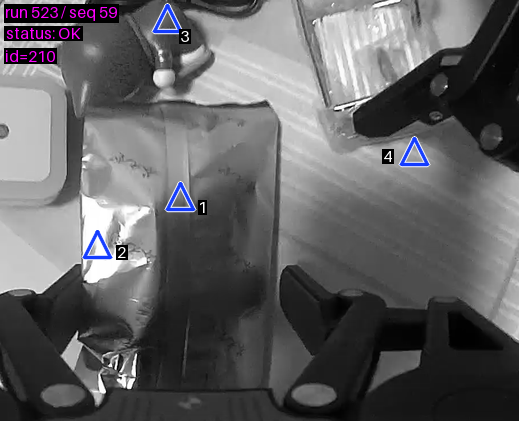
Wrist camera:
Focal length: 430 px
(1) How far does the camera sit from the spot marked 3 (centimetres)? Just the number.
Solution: 17.6
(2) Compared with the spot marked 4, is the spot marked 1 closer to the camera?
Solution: Yes
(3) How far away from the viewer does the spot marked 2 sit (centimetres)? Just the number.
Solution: 13.1
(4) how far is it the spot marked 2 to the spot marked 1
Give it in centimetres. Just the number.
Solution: 3.1
